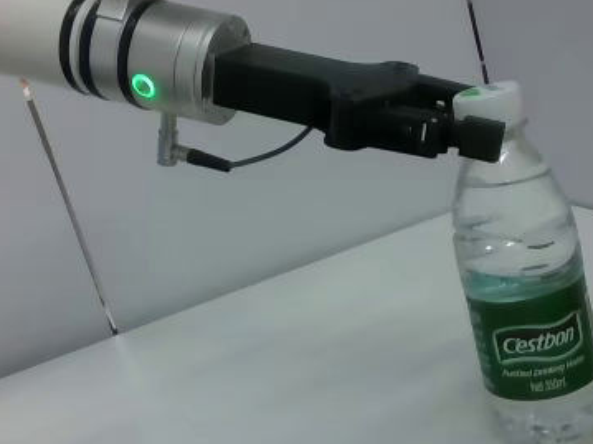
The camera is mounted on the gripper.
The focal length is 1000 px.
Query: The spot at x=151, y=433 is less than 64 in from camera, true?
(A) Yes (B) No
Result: (A) Yes
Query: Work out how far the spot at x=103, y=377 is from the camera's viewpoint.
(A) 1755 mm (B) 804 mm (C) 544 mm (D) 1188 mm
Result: (B) 804 mm
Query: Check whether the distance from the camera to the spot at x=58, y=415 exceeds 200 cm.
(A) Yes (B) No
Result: (B) No
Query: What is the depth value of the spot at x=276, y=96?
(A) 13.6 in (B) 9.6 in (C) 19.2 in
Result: (C) 19.2 in
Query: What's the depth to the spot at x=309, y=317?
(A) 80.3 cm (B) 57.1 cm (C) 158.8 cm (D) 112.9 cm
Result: (A) 80.3 cm
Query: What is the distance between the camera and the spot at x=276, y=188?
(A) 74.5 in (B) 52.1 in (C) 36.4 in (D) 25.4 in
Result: (C) 36.4 in
